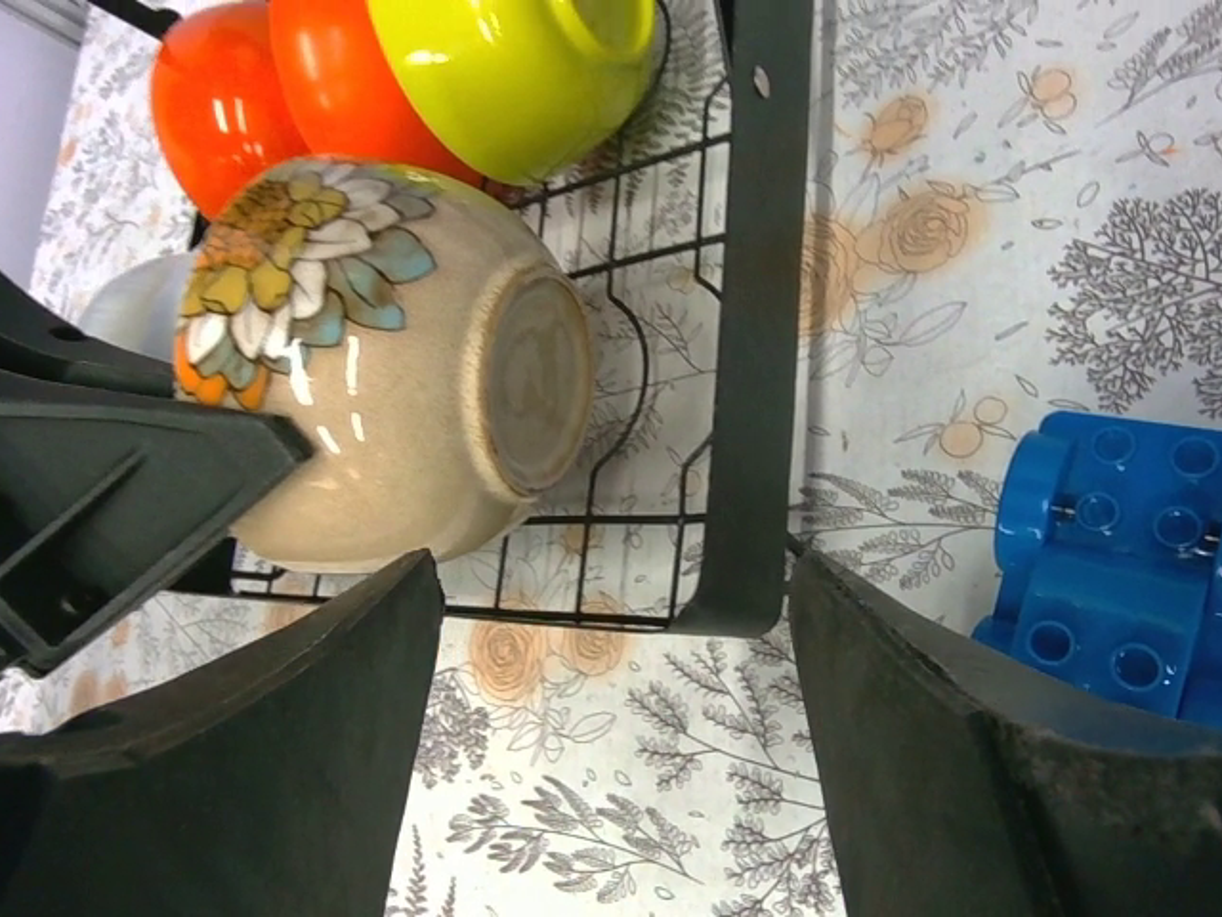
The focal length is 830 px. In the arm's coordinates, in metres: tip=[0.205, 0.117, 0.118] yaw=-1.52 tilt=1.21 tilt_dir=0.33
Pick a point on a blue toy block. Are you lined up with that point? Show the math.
Blue toy block: at (1152, 507)
Going straight down, the gripper lands at: (853, 609)
Offset right in the image ≈ 0.079 m
Offset up in the image ≈ 0.018 m
Image right, in the arm's axes = (cos(yaw), sin(yaw)) = (cos(-1.52), sin(-1.52)) = (0.051, -0.999)
Image up, in the arm's axes = (-sin(yaw), cos(yaw)) = (0.999, 0.051)
Move = offset right · image right + offset up · image up = 0.079 · (0.051, -0.999) + 0.018 · (0.999, 0.051) = (0.022, -0.078) m
Goal = tip + move = (0.205, 0.117) + (0.022, -0.078) = (0.227, 0.039) m
Length of the move = √(0.022² + (-0.078)²) = 0.081 m
Lined up (within 0.02 m)? 0.081 ≥ 0.02, so no
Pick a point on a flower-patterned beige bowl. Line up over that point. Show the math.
Flower-patterned beige bowl: at (380, 319)
Going straight down, the gripper lands at: (853, 609)
Offset right in the image ≈ -0.045 m
Offset up in the image ≈ 0.054 m
Image right, in the arm's axes = (cos(yaw), sin(yaw)) = (cos(-1.52), sin(-1.52)) = (0.051, -0.999)
Image up, in the arm's axes = (-sin(yaw), cos(yaw)) = (0.999, 0.051)
Move = offset right · image right + offset up · image up = -0.045 · (0.051, -0.999) + 0.054 · (0.999, 0.051) = (0.052, 0.048) m
Goal = tip + move = (0.205, 0.117) + (0.052, 0.048) = (0.257, 0.165) m
Length of the move = √(0.052² + 0.048²) = 0.071 m
Lined up before the move (within 0.02 m)? 0.071 ≥ 0.02, so no
